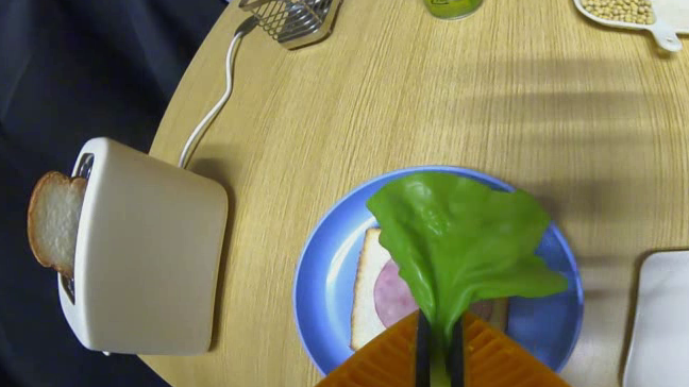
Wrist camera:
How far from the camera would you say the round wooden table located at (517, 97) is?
About 246 mm.
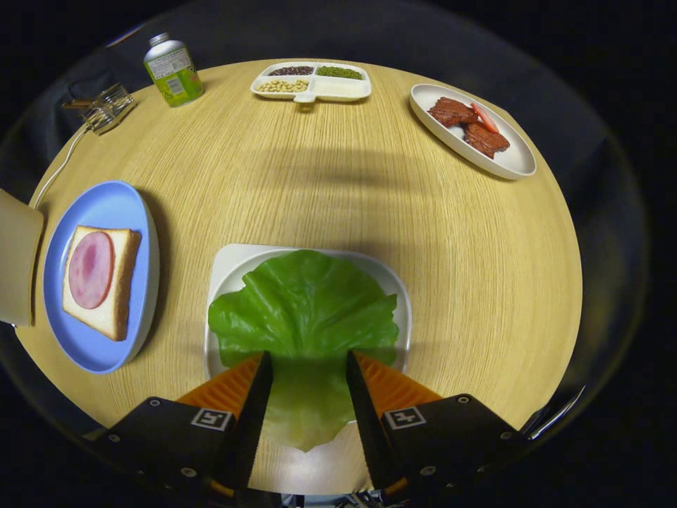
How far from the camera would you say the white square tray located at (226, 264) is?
About 158 mm.
